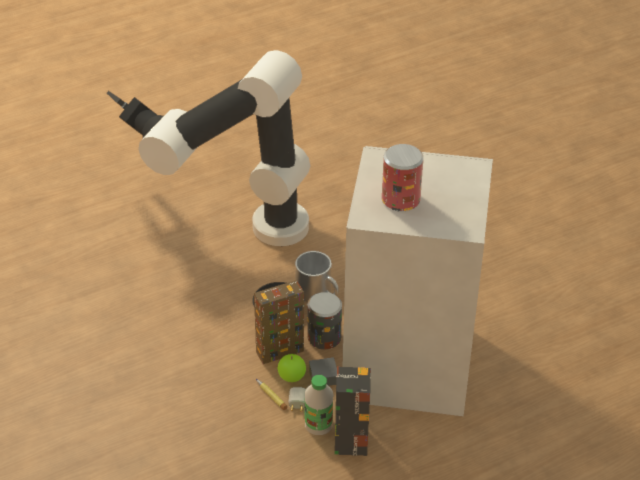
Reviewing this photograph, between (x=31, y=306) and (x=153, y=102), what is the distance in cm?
78.9

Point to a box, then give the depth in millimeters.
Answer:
(352, 410), 2662 millimeters

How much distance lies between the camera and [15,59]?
3762mm

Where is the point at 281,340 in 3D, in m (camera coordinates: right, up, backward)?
(-0.082, -0.215, -2.910)

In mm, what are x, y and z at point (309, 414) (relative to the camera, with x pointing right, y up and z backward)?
(-21, -354, -2761)

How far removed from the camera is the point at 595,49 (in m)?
3.817

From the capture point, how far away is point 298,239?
10.543 feet

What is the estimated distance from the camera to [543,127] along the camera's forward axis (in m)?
3.554

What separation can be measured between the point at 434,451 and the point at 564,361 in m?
0.387

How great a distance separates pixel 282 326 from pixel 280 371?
0.311ft

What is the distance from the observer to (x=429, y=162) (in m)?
2.674

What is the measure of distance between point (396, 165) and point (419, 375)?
500mm

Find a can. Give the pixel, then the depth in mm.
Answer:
(324,320), 2903 mm

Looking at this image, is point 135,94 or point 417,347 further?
point 135,94

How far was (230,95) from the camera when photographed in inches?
116.43

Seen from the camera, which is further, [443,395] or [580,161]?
[580,161]

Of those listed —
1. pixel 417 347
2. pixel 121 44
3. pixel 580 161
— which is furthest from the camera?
pixel 121 44

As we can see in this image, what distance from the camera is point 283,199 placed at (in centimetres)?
311.0

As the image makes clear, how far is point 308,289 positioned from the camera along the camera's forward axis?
3.049 metres
